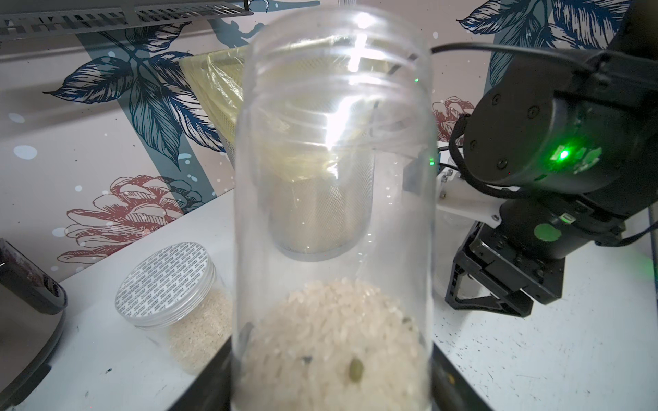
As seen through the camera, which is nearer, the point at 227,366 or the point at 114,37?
the point at 227,366

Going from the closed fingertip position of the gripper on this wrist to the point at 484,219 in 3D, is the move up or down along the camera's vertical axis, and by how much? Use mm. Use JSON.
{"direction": "up", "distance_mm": 36}

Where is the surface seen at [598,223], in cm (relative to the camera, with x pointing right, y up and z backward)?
(16.3, -1.3, -13.9)

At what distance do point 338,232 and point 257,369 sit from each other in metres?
0.045

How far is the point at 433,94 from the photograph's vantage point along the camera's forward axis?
2.179 ft

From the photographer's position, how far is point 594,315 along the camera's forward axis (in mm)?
261

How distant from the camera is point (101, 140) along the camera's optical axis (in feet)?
1.465

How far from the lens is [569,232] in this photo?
15.3 centimetres

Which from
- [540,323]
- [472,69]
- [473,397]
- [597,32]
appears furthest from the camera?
[472,69]

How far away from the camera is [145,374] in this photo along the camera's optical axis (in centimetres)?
27.7

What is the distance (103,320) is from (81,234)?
0.219 meters

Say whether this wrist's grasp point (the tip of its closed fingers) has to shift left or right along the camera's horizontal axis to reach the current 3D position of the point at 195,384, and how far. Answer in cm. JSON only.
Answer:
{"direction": "left", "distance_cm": 3.8}

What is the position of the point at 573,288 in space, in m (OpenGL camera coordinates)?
(0.308, -0.102, -0.288)

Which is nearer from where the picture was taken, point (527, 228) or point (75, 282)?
point (527, 228)

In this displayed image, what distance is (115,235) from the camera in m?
0.498

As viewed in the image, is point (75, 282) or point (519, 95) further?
point (75, 282)

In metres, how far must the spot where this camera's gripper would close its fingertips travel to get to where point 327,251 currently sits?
0.037

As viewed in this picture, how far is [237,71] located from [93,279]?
465 millimetres

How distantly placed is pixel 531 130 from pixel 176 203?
0.652 metres

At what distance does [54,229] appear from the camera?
0.432 m

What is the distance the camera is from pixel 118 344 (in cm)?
31.1

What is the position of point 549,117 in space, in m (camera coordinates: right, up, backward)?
(0.100, 0.035, -0.103)

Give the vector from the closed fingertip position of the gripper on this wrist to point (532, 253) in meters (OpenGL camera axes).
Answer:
(0.160, 0.012, -0.085)

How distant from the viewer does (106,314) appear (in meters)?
0.352

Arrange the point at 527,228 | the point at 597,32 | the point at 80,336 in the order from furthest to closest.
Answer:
the point at 597,32 > the point at 80,336 > the point at 527,228

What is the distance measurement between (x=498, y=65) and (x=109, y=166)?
864 mm

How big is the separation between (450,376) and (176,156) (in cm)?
63.1
